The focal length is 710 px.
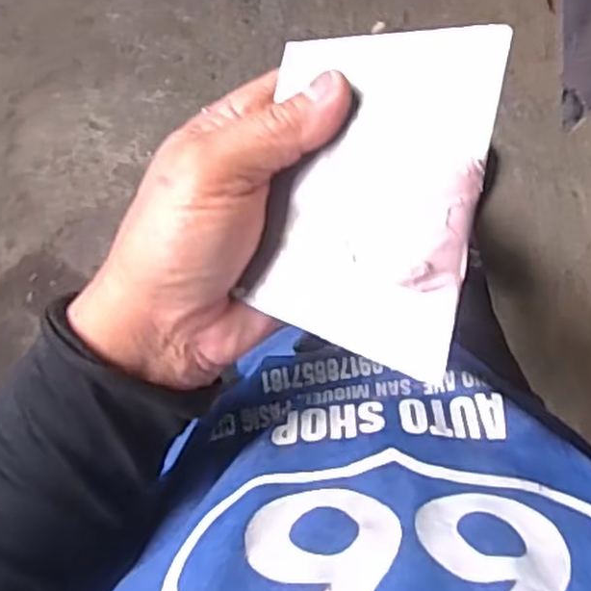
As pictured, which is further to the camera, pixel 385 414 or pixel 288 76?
pixel 385 414

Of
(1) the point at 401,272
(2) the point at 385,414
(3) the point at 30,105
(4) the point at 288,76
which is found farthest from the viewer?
(3) the point at 30,105

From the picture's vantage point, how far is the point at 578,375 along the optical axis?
1327 mm

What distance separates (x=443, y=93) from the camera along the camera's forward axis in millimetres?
236

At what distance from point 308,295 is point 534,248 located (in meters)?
1.151

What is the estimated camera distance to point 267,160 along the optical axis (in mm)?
246

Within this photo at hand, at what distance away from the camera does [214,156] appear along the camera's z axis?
239 millimetres

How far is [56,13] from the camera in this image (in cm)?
123.3

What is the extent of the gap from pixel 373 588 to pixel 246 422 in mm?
129

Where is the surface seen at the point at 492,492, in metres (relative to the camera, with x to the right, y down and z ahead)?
(0.077, 0.074, 0.283)

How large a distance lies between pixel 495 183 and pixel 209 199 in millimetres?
1142

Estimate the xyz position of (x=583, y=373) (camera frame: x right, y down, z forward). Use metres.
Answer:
(0.552, 0.145, 1.333)

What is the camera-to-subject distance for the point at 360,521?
0.859 feet

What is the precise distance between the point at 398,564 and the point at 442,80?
6.32 inches

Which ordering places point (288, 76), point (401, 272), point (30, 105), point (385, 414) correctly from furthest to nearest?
point (30, 105) → point (385, 414) → point (288, 76) → point (401, 272)

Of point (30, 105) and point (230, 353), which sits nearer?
point (230, 353)

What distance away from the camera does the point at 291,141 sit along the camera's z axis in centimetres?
24.6

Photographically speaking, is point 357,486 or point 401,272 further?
point 357,486

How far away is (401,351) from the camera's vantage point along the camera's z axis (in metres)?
0.236

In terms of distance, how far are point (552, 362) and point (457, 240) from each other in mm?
1185

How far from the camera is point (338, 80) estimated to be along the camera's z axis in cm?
24.7

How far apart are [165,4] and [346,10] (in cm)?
32.9

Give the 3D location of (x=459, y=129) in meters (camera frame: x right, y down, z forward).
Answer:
(0.056, -0.057, 0.230)
